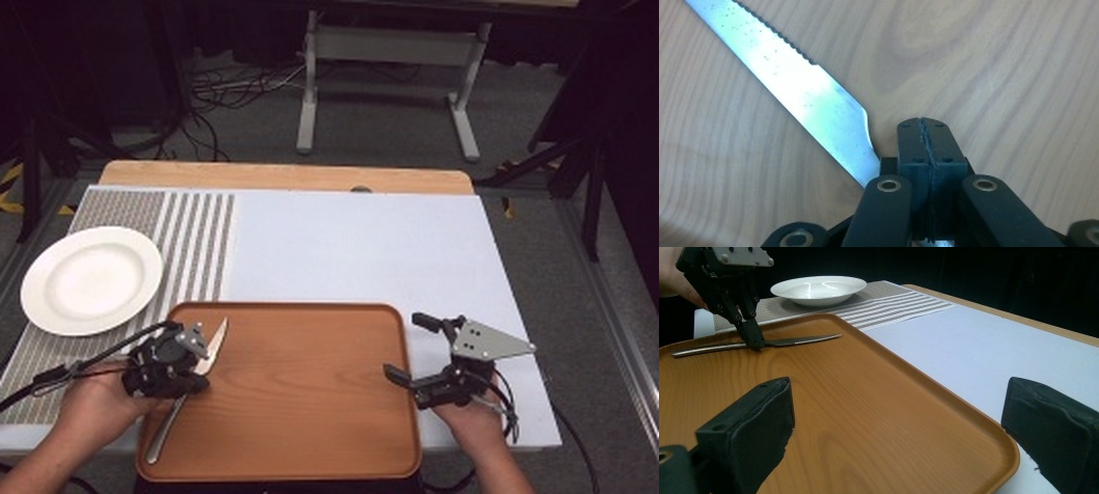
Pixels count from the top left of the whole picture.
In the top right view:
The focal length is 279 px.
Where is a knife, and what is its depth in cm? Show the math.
Position in the image: (808, 96)
Edge pixels: (774, 95), (810, 59)
Size in pixels = sqrt((810 - 774)^2 + (95 - 59)^2) = 51 px
Real size: about 2.0 cm
Depth = focal length * real size / size in pixels = 279 * 2.0 / 51 = 10.9 cm
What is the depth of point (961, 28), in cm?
11.4
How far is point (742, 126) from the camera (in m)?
0.107
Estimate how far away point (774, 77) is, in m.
0.107
